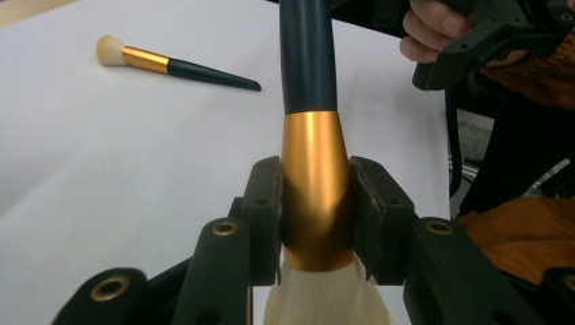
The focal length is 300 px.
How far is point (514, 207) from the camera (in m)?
0.335
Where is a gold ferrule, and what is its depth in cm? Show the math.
Location: (316, 222)
Opposite edges: (317, 111), (317, 270)
Size in pixels = 270 − 111 = 159 px
Physical size ≈ 4.1 cm
Depth = focal length × physical size / size in pixels = 300 × 4.1 / 159 = 7.7 cm
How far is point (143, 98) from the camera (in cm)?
28.3
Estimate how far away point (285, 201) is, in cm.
8.0
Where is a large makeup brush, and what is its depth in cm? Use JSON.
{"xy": [324, 294], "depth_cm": 7.5}
